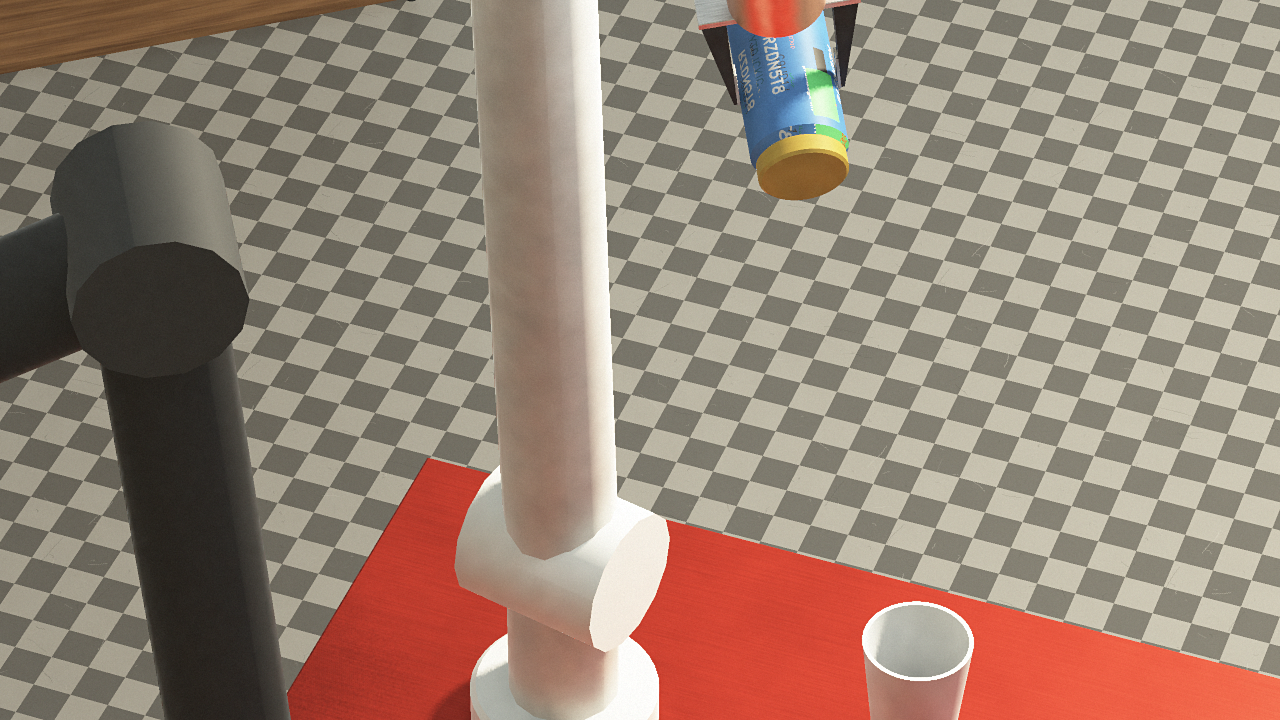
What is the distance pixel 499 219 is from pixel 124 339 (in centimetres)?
49.7

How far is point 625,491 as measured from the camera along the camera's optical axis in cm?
445.0

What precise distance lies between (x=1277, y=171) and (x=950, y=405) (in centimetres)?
49.1

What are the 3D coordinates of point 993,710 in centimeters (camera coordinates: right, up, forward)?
(24.3, -24.1, 327.7)

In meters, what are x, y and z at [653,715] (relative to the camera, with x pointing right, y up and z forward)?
(0.009, -0.241, 3.239)

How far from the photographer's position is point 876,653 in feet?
10.53

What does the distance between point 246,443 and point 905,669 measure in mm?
773

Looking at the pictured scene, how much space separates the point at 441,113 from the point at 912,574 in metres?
0.81

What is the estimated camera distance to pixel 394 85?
4900 mm

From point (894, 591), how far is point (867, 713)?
121 mm

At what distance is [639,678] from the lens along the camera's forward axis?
10.665ft

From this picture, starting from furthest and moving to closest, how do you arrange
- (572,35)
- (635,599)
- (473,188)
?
(473,188) > (635,599) > (572,35)

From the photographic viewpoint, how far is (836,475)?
4.47m

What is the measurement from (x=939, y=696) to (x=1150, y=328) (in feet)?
4.93

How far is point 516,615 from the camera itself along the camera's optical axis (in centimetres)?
317.4

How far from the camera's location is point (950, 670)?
126.77 inches

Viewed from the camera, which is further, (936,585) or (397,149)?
(397,149)

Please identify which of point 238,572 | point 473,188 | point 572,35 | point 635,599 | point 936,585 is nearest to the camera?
point 238,572

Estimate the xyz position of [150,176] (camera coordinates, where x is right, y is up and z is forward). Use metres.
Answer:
(-0.253, 0.095, 2.467)

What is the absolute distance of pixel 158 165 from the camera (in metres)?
2.47

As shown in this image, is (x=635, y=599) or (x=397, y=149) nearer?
(x=635, y=599)

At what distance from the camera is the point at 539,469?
3059 mm
